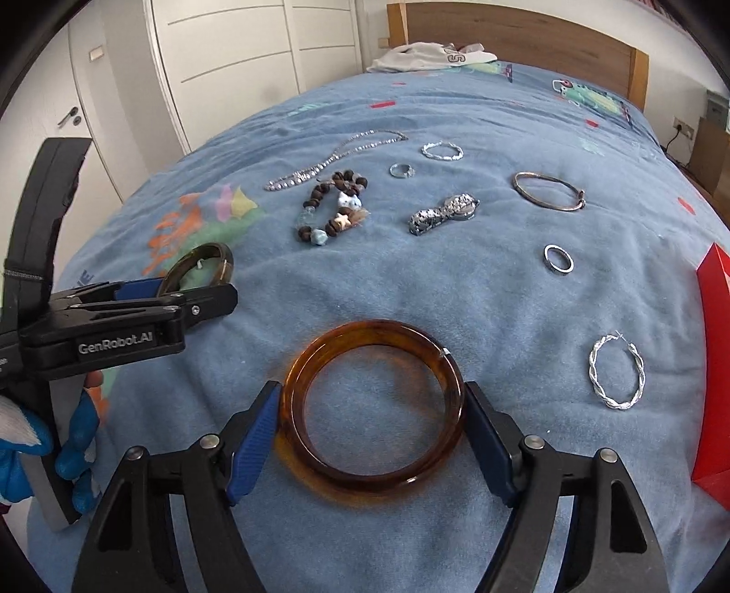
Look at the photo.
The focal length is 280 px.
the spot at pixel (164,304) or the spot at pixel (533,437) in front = spot at pixel (533,437)
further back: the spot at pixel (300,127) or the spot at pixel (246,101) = spot at pixel (246,101)
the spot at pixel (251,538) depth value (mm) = 79
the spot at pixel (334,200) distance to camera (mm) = 206
